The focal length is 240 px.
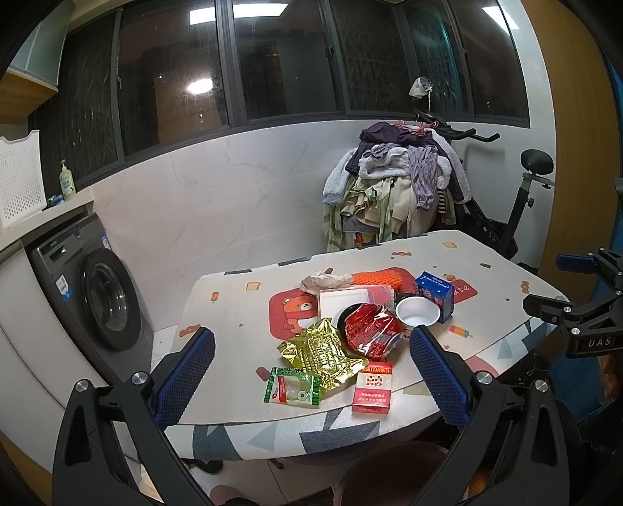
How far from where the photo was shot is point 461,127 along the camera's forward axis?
1.25 m

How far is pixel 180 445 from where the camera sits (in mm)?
263

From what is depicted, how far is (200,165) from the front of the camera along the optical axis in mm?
1084

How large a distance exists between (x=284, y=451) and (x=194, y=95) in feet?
5.29

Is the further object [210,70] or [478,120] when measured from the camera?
[478,120]

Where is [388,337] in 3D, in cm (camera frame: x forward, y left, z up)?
(37.4, -13.2, -13.2)

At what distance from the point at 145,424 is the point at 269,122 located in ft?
4.81

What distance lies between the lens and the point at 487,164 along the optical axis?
1182 millimetres

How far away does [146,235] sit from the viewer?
1.08 meters

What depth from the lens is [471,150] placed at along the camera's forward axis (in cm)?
126.4

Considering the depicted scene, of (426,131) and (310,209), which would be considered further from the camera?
(310,209)

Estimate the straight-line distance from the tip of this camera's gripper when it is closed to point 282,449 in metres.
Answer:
0.29

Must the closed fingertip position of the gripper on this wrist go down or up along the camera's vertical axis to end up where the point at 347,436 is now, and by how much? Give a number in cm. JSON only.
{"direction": "down", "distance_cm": 22.5}

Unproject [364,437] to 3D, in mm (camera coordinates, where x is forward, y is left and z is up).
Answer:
(273, -80, -261)

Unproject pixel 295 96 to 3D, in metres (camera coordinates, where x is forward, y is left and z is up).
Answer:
(1.300, 0.094, 1.055)

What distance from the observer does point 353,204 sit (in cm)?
121.1

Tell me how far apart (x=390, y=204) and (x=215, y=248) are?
946 mm

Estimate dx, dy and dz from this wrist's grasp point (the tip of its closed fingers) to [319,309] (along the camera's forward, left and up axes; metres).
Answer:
(0.361, -0.020, -0.071)

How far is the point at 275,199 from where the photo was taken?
1317 mm

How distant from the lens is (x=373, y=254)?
29.34 inches

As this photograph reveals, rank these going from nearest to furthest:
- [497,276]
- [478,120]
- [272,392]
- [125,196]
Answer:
[272,392]
[497,276]
[125,196]
[478,120]

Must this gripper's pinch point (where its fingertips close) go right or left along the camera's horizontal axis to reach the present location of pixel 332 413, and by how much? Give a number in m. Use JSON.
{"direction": "right", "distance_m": 0.035}

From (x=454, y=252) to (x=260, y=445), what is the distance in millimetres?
734

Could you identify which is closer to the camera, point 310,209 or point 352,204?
point 352,204

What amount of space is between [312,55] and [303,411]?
1.88 m

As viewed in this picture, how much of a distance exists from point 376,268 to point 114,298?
4.030 feet

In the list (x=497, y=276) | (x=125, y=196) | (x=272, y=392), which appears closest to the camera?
(x=272, y=392)
